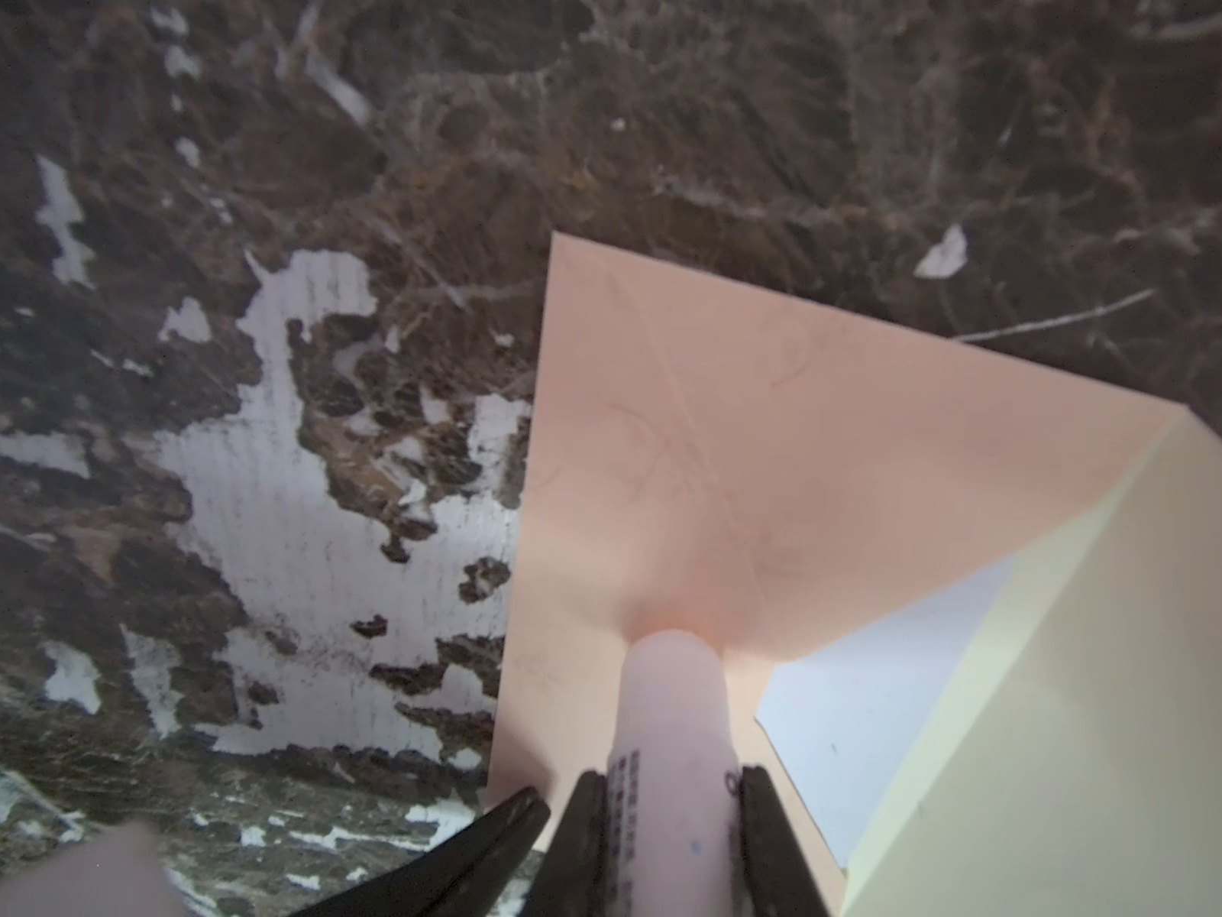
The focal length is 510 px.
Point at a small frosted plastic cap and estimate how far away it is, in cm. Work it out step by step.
Location: (673, 679)
Endpoints: (619, 688), (726, 687)
Apparent span = √((726 - 619)² + (688 - 687)²) = 107 px
Physical span ≈ 2.1 cm
Distance from the camera = focal length × physical span / apparent span = 510 × 2.1 / 107 = 10.0 cm
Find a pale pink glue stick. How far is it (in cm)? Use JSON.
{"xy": [673, 838], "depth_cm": 7.6}
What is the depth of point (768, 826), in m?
0.073
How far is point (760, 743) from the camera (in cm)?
13.1
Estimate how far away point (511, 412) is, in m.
0.101
